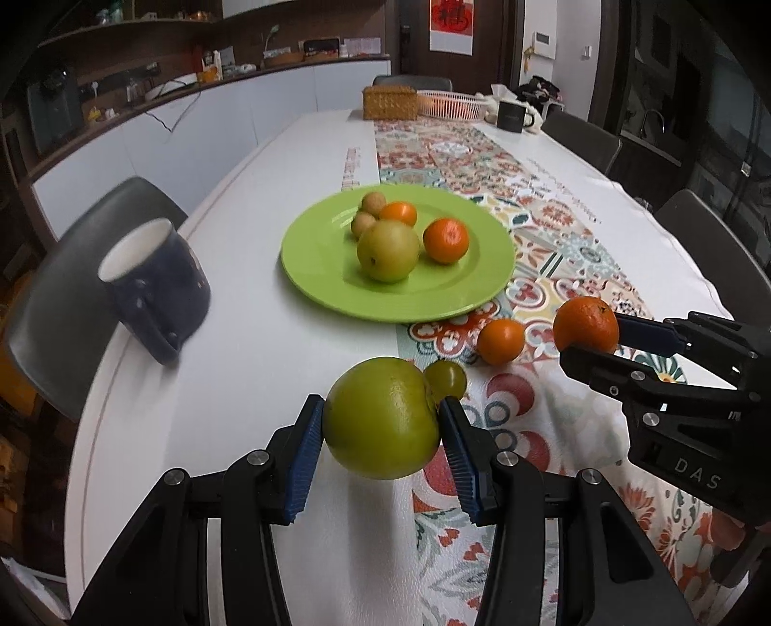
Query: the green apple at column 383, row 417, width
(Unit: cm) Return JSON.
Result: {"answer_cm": 4.1}
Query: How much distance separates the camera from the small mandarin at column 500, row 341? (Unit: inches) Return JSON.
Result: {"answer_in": 7.1}
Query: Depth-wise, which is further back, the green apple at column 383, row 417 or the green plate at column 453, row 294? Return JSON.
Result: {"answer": "green plate"}
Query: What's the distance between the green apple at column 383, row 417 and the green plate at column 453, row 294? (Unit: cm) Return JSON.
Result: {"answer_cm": 14.8}
